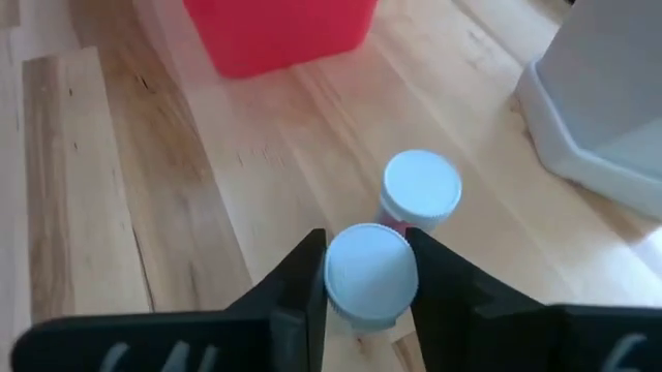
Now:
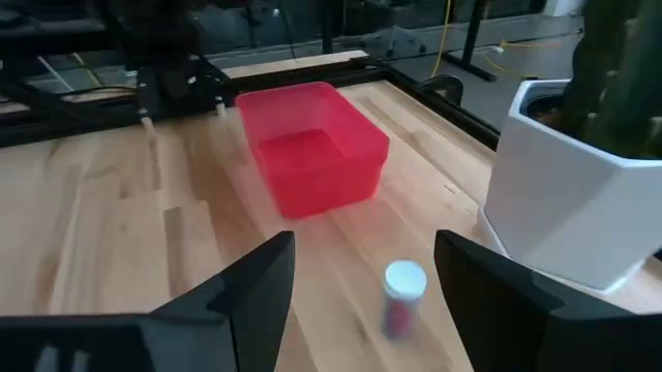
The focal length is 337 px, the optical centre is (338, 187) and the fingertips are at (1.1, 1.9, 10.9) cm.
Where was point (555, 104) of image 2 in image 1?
out of view
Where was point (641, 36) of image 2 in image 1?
out of view
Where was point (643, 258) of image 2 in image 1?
out of view
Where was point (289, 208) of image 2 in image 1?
[229, 60]
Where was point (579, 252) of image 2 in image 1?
out of view
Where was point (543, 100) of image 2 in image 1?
out of view
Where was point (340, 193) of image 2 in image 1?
[311, 37]
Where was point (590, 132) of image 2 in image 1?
out of view
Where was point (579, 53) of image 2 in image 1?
out of view
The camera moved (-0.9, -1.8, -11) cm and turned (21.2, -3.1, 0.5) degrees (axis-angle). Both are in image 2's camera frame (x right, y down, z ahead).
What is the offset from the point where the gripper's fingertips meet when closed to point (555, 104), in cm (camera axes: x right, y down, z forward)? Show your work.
Same point in image 1: out of view, so can't triangulate
Estimated depth ≈ 26.4 cm
Right of the camera ≈ 17.2 cm
Down from the camera ≈ -6.5 cm
From the fingertips = (right, down, depth) - fingertips = (17.2, -6.5, 26.4) - (1.1, 1.9, 10.9) = (16.1, -8.4, 15.5) cm
Between the fingers? no
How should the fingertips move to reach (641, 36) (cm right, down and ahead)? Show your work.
Same point in image 1: out of view, so can't triangulate
Estimated depth ≈ 18.4 cm
Right of the camera ≈ 16.7 cm
Down from the camera ≈ -8.3 cm
From the fingertips = (right, down, depth) - fingertips = (16.7, -8.3, 18.4) - (1.1, 1.9, 10.9) = (15.6, -10.2, 7.5) cm
Between the fingers? no
